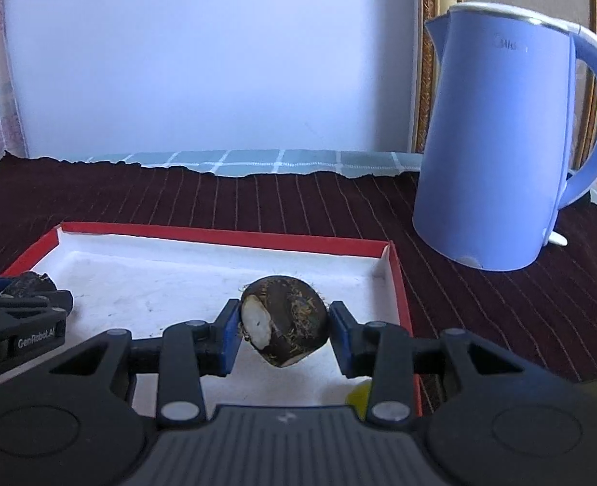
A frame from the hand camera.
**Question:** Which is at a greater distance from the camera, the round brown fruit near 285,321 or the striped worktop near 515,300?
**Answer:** striped worktop

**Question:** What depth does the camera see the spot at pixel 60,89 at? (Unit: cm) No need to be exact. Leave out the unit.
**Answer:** 81

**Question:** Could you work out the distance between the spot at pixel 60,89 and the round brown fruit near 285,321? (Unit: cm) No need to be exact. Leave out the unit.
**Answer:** 108

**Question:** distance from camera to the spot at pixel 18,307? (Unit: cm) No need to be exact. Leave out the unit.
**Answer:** 13

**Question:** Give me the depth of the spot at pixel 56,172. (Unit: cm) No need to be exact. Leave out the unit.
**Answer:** 51

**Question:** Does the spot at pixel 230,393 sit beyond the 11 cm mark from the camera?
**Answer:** Yes.

